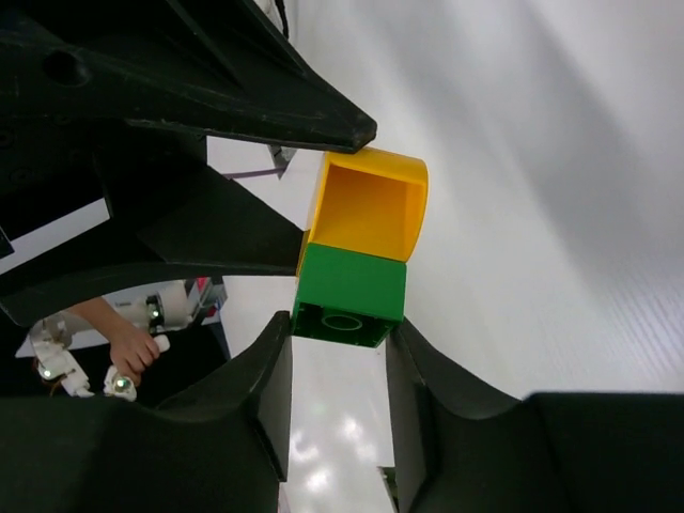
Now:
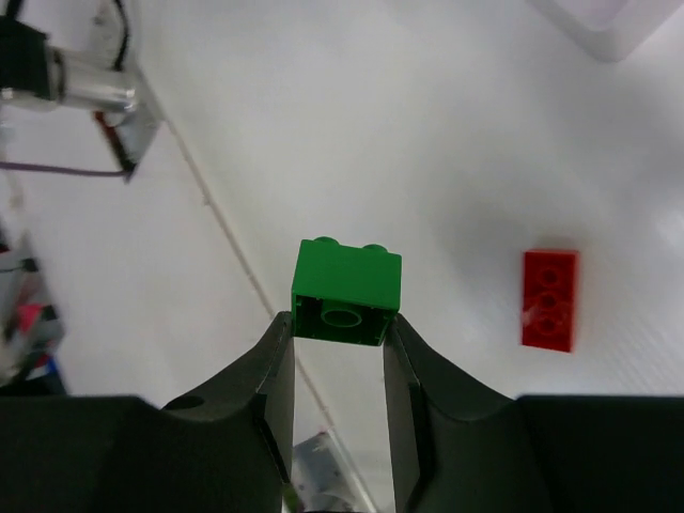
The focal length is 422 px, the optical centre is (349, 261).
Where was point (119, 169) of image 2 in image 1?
[276, 166]
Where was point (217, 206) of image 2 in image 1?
hidden
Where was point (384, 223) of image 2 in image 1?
[534, 272]
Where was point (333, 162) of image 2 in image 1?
[482, 192]
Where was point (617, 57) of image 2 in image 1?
out of view
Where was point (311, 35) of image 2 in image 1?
[470, 43]
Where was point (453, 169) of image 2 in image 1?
[636, 227]
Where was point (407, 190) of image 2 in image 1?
[569, 241]
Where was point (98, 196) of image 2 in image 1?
[256, 184]
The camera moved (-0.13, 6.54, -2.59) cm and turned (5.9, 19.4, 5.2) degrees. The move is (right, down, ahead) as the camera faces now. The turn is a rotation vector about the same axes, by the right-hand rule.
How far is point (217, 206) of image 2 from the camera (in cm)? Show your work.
Same point in image 1: hidden, so can't triangulate
Estimated depth ≈ 47.8 cm
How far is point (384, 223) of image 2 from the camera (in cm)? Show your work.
Same point in image 1: (534, 272)
Lens distortion: small
With the camera's turn undone = (534, 272) rotated by (-5.9, -19.4, -5.2) degrees = (383, 304)
Disparity in y = 304 − 223 = 81 px
Pixels from centre = 304 − 261 = 43 px
Depth = (focal length × move down − pixels from centre × move ahead) / disparity = (422 × 6.54 − 43 × (-2.59)) / 81 = (2759.88 − (-111.37)) / 81 = 2871.25 / 81 = 35.4 cm
